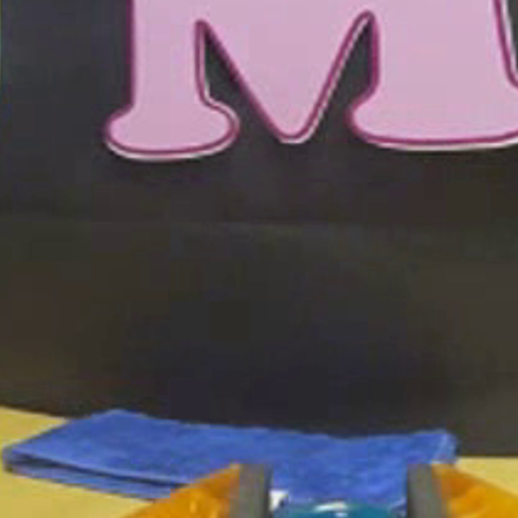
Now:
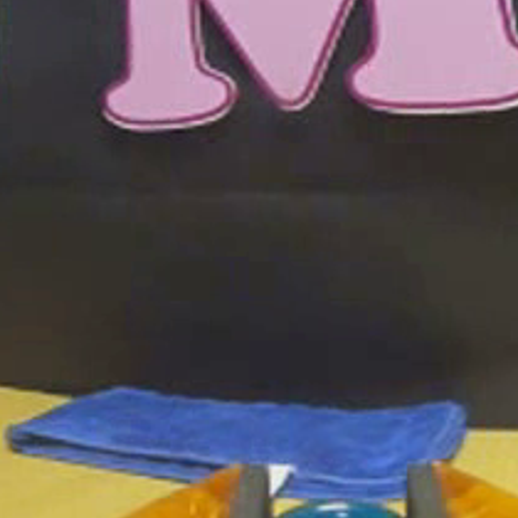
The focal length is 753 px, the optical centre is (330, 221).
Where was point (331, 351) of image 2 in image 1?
[326, 379]
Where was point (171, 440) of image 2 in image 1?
[164, 464]
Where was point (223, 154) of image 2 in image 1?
[223, 184]
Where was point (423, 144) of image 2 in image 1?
[420, 178]
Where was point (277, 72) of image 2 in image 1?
[279, 106]
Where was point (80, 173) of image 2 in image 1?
[79, 200]
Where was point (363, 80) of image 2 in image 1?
[364, 115]
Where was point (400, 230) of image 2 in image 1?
[397, 263]
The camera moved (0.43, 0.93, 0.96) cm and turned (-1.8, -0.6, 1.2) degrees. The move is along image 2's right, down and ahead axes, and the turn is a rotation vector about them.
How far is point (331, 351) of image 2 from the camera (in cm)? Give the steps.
In image 1: (326, 379)
Lens distortion: too large to triangulate
Estimated depth ≈ 61.4 cm
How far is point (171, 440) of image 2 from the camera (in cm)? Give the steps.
In image 1: (164, 464)
Lens distortion: too large to triangulate
Estimated depth ≈ 56.2 cm
